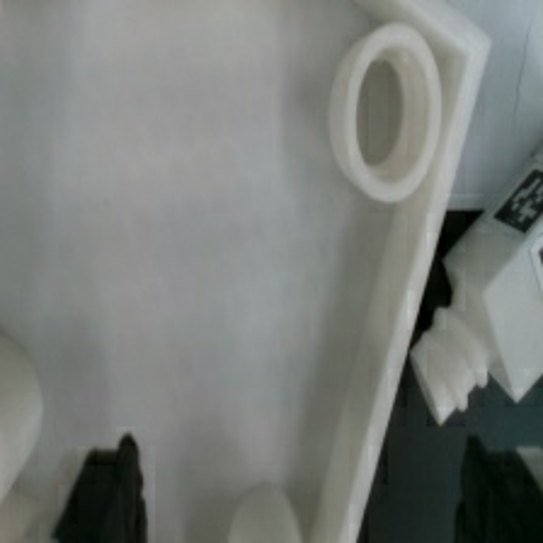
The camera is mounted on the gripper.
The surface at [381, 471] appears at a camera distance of 179 mm.
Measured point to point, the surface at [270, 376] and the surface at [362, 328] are 41 mm apart.
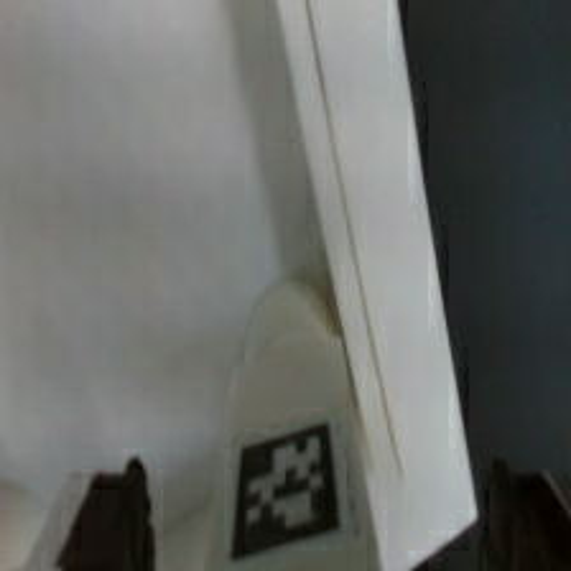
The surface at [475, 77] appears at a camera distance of 134 mm.
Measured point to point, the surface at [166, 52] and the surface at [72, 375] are 73 mm apart.
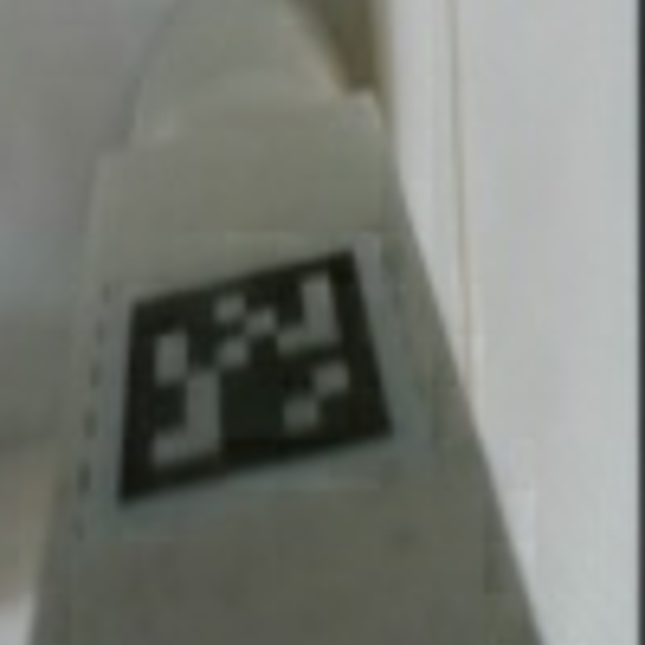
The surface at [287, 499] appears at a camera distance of 75 mm.
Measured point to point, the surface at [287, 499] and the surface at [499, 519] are 15 mm apart.
